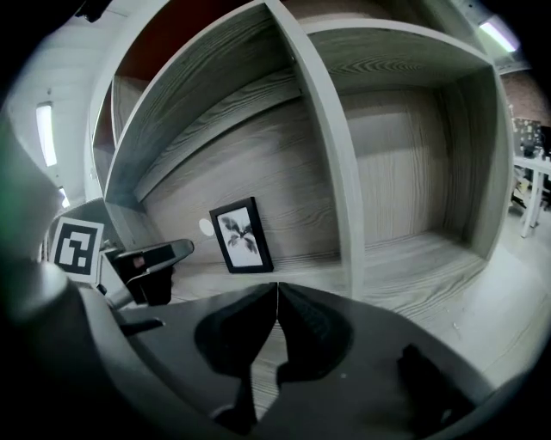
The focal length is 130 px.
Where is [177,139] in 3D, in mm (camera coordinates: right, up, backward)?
(-212, 171, -209)

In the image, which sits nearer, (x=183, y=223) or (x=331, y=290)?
(x=331, y=290)

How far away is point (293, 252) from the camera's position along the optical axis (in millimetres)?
272

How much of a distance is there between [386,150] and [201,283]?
0.47 m

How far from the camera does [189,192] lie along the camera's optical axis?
0.912ft

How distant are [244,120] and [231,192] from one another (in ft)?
0.45

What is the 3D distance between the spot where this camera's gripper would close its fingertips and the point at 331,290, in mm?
119

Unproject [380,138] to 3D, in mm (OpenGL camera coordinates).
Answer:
(161, 128, -151)

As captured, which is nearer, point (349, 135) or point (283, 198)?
point (349, 135)

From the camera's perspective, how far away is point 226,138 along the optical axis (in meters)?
0.21

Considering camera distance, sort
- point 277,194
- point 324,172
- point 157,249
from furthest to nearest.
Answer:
point 277,194 > point 324,172 > point 157,249

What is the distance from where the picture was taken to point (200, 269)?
0.35m

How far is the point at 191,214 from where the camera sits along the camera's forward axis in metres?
0.31

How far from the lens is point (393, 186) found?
0.570 feet

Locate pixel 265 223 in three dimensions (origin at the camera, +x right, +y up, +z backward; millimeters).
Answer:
(-24, -6, -261)

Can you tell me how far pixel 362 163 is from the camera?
0.17m

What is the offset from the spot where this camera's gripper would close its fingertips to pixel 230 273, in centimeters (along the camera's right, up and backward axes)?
(-10.7, -7.6, -18.3)

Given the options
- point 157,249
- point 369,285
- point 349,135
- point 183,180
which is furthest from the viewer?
point 183,180

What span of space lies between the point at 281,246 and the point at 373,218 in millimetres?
186

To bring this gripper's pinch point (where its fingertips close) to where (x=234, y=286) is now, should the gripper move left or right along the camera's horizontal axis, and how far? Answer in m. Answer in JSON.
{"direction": "left", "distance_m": 0.081}

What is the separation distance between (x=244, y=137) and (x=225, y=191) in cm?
11.0

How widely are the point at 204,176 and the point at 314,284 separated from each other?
11.81 inches

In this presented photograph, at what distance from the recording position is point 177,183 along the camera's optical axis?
0.909ft

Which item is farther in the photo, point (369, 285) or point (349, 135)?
point (369, 285)

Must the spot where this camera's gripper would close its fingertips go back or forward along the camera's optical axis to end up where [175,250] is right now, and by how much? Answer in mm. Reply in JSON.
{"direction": "forward", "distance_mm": 45}

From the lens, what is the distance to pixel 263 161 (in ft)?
0.70

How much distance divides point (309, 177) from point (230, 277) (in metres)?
0.27
